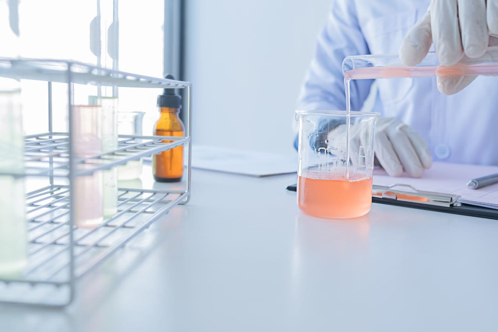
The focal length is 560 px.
Which lies at a shorter distance from the camera: the clipboard at (453, 205) or the amber dropper bottle at (169, 127)? -> The clipboard
What's the camera depth reading for the glass beaker at (335, 163)? (Unit: cm) Roughly is fine. -> Approximately 49 centimeters
Along the viewing direction, how far away is pixel (324, 153)? (Unit: cm) Roughly is fine. -> Approximately 48 centimeters
Looking at this photo, is pixel (5, 137) farther from the camera than pixel (329, 184)? -> Nope
Looking at this photo, what's the depth of pixel (341, 117)? (Unit: cm) Roughly is fine. -> Approximately 46 centimeters
